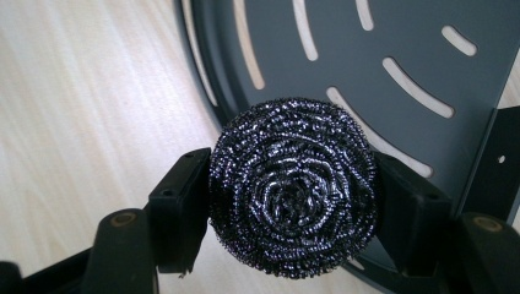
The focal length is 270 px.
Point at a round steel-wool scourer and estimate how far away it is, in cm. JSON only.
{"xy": [293, 170], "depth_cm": 6.6}
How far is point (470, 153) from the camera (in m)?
0.167
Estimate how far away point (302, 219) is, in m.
0.066
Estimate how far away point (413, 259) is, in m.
0.065
